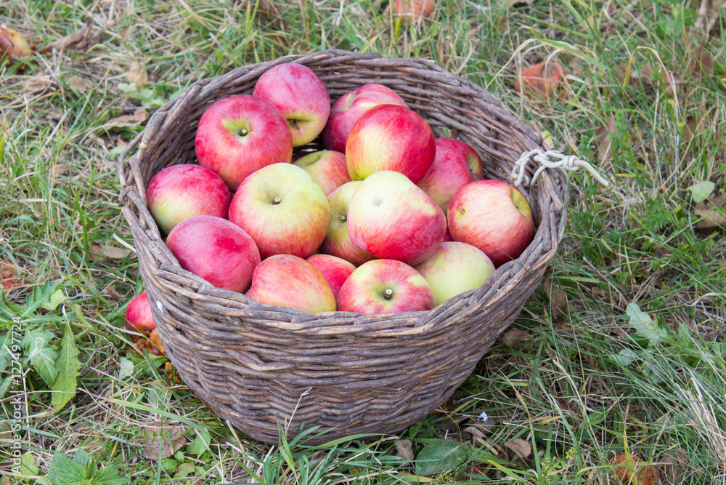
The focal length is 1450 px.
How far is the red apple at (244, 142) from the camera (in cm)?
108.8
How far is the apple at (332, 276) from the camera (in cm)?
105.1
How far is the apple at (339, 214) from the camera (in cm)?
109.1
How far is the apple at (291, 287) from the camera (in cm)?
100.3
